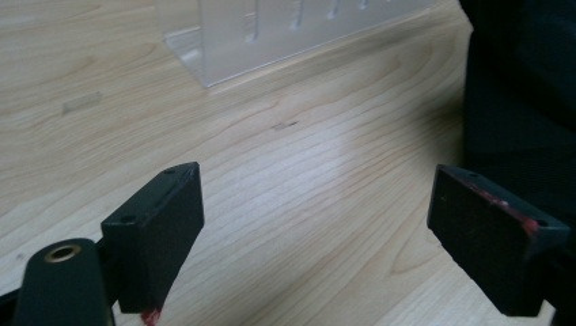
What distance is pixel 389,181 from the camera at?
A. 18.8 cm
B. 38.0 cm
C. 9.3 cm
A

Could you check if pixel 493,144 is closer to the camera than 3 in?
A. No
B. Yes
A

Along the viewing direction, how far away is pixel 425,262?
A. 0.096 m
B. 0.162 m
B

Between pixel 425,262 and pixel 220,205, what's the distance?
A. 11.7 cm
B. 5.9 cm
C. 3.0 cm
A

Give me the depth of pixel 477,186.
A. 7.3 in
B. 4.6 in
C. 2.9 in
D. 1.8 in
C

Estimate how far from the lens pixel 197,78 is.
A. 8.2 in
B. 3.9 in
A

